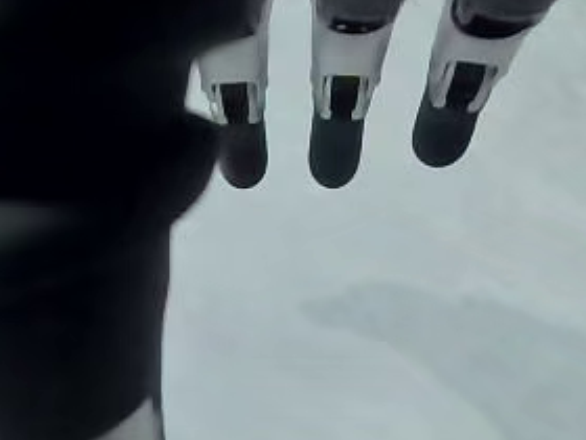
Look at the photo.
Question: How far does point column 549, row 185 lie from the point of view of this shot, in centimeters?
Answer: Roughly 32.9 centimeters

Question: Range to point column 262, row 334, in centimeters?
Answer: Roughly 23.7 centimeters

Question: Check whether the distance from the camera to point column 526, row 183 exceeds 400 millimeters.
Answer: No

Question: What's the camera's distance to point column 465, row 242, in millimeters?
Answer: Roughly 293 millimeters

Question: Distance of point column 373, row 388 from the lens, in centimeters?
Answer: Roughly 24.1 centimeters

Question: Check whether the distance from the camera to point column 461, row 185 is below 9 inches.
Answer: No

